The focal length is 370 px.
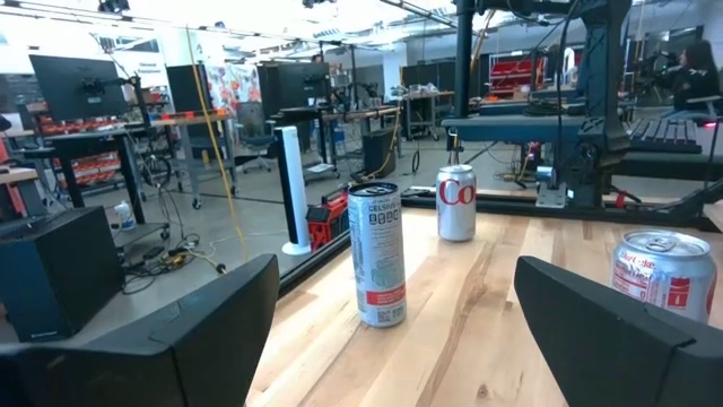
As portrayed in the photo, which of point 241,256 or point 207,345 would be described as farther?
point 241,256

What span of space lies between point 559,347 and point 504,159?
13.570 feet

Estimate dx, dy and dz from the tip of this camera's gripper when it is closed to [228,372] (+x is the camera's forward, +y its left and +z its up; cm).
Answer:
(-3.4, 3.8, -1.5)

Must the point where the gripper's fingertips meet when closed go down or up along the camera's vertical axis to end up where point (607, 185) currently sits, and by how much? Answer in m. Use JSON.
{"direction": "up", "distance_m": 0.060}

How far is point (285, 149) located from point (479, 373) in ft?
7.42

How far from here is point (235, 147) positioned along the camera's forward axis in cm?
439.4

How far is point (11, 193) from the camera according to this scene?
1830 mm

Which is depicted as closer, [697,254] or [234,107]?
[697,254]

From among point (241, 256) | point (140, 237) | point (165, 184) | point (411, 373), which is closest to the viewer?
point (411, 373)

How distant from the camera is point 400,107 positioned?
4.38m

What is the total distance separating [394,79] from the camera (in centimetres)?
488.4

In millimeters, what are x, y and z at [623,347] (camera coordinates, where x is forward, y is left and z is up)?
(69, -49, -27)

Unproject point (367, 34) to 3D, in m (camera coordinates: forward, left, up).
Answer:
(4.807, -0.040, 2.281)

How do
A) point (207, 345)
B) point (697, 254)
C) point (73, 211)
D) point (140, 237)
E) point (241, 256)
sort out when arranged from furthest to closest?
point (140, 237), point (241, 256), point (73, 211), point (697, 254), point (207, 345)

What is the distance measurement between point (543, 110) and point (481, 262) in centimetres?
52.9

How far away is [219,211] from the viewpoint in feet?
11.44

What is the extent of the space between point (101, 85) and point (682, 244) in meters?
2.76

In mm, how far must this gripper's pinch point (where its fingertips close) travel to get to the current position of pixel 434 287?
400

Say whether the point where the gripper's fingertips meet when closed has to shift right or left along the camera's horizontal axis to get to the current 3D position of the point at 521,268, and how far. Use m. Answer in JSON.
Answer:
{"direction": "right", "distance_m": 0.035}

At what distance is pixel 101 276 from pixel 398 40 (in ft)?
13.72

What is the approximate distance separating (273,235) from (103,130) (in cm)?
144.6

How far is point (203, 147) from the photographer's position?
12.397 feet

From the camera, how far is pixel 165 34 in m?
4.47

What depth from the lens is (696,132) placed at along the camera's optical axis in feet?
3.15

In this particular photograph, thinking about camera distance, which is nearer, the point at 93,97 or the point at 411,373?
the point at 411,373

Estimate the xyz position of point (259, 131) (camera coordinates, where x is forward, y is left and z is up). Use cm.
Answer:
(405.4, 117.0, 84.0)

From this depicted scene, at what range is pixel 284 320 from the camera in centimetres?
44.8
